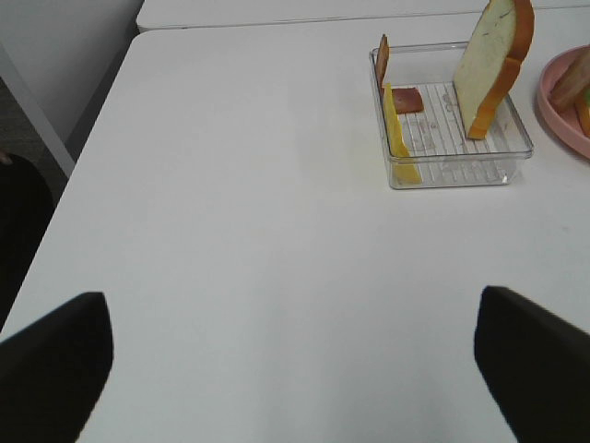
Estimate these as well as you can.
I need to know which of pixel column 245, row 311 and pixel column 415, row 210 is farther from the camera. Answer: Looks like pixel column 415, row 210.
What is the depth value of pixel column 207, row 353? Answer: Roughly 36.3 cm from the viewpoint.
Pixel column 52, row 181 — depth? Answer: About 83.5 cm from the camera.
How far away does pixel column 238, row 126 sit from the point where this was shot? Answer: Pixel column 238, row 126 sits about 54.2 cm away.
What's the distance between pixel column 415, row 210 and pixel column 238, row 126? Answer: 23.0 cm or so.
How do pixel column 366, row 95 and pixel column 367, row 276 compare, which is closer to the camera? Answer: Pixel column 367, row 276, I think.
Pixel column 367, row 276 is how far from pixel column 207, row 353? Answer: Just about 14.8 cm.
